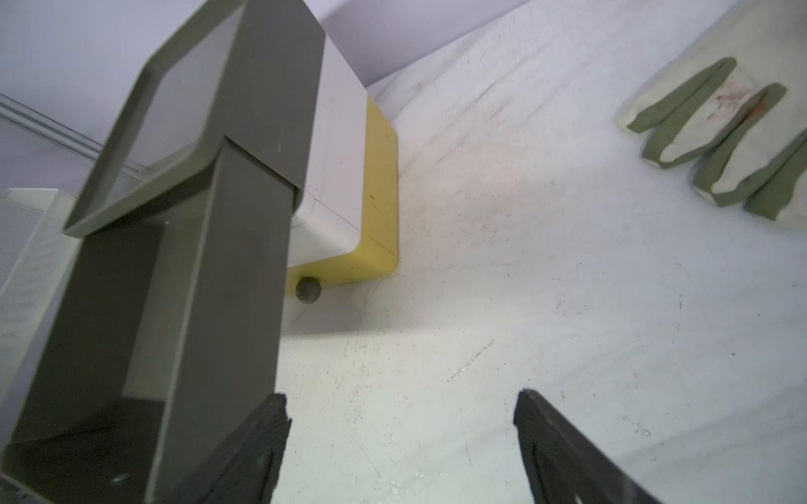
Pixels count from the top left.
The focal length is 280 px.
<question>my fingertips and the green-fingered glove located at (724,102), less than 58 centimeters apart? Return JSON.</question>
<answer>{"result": true}</answer>
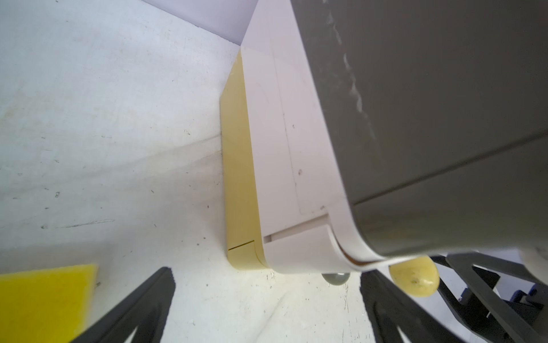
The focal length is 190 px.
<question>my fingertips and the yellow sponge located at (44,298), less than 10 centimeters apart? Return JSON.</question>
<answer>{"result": false}</answer>
